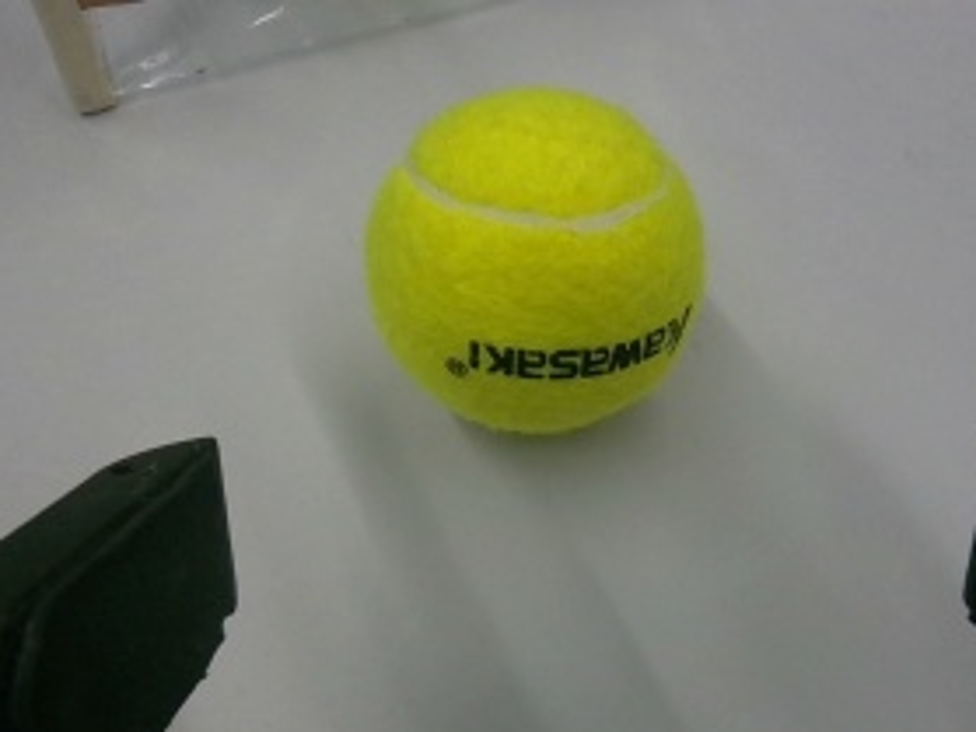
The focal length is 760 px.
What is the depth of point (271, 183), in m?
0.203
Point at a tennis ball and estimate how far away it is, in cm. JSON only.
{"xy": [533, 232], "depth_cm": 12.1}
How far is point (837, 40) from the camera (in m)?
0.238
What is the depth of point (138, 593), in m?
0.068
